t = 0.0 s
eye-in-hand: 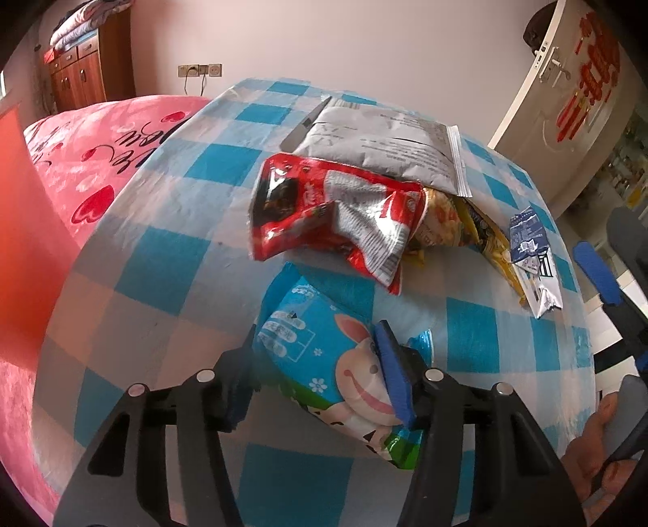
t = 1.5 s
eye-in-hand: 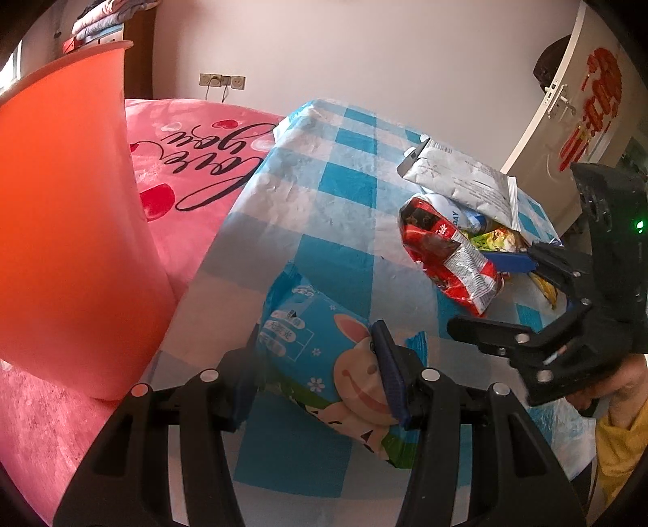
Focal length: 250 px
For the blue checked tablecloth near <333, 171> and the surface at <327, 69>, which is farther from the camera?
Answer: The surface at <327, 69>.
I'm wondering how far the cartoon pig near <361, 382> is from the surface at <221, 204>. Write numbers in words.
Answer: Twelve inches.
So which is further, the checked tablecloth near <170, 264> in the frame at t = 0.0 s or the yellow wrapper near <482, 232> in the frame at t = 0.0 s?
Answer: The yellow wrapper.
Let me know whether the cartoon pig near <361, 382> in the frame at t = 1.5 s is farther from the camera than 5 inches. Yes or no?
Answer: No.
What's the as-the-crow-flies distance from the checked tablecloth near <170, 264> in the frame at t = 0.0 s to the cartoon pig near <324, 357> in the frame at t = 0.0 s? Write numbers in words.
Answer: Five inches.
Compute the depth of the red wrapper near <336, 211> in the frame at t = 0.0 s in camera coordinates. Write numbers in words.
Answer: Six inches.
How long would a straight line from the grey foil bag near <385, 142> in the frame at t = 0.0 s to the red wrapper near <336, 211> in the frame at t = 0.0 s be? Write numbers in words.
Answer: Three inches.
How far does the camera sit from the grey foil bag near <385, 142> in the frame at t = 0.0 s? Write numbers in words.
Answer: Seven inches.
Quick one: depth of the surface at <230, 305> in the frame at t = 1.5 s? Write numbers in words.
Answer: Five inches.
